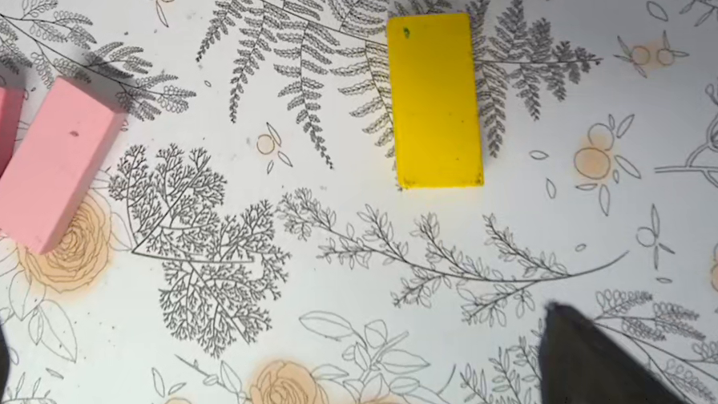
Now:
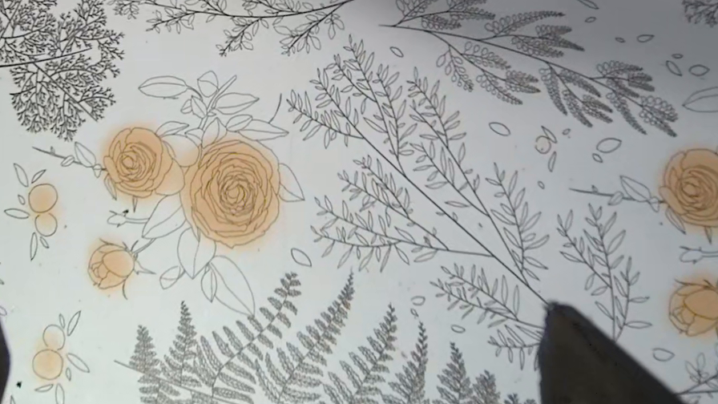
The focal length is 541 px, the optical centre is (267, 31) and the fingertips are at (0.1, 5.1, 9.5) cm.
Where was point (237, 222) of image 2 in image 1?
out of view
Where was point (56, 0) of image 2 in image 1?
[223, 199]
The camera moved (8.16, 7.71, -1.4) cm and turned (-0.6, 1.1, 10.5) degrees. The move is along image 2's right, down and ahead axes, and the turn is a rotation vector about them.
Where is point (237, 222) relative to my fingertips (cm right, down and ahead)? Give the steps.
Match in image 1: out of view, so can't triangulate
Estimated depth ≈ 21.7 cm
Right of the camera ≈ -1.2 cm
Down from the camera ≈ 7.2 cm
From the fingertips = (right, down, depth) - fingertips = (-1.2, 7.2, 21.7) - (0.1, 5.1, 9.5) = (-1.3, 2.1, 12.2) cm
Between the fingers? no
